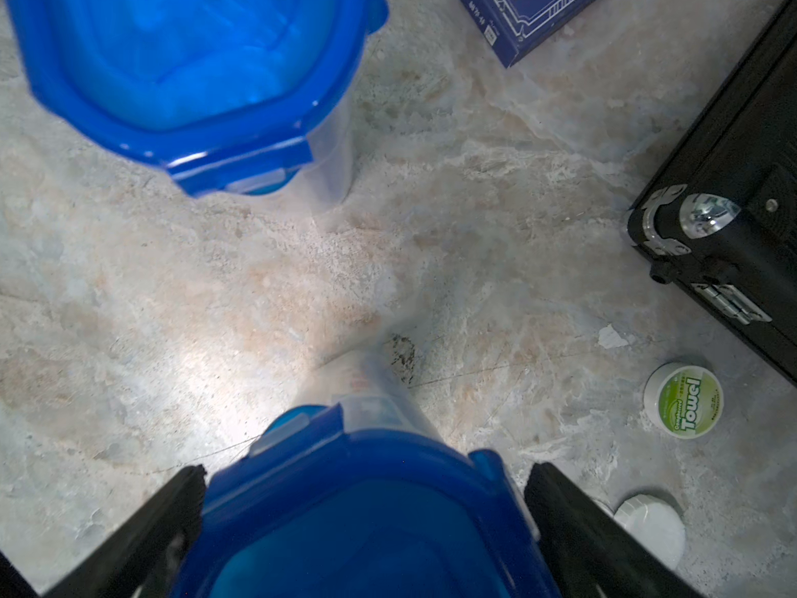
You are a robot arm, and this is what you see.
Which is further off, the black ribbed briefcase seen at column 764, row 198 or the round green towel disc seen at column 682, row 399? round green towel disc
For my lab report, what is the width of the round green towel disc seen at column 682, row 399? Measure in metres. 0.051
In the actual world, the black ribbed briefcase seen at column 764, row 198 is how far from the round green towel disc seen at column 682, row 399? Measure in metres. 0.128
